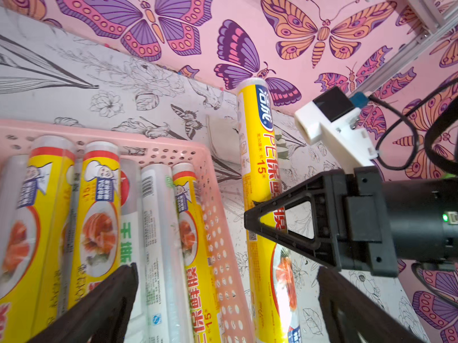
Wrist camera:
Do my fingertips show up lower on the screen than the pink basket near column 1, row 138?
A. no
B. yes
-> B.
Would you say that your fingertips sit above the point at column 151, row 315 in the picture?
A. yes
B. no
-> A.
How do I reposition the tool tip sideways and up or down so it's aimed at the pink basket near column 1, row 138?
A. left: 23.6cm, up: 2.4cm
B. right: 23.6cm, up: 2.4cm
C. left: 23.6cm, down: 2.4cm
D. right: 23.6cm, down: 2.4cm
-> A.
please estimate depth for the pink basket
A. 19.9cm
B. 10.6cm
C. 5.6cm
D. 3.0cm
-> A.
